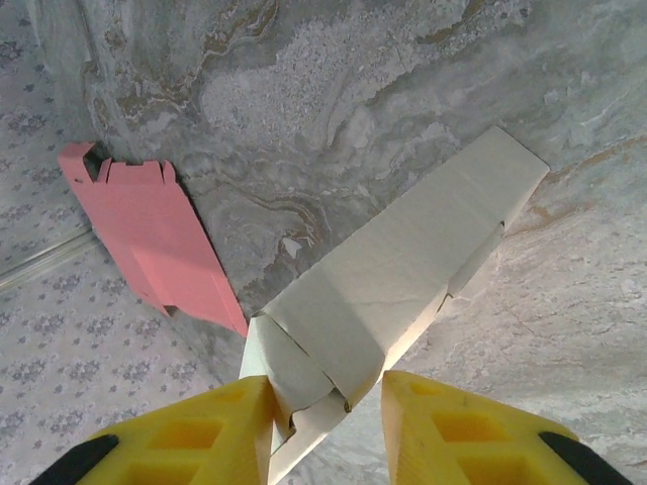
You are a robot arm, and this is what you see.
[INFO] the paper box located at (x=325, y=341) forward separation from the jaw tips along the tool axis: 0.6 centimeters
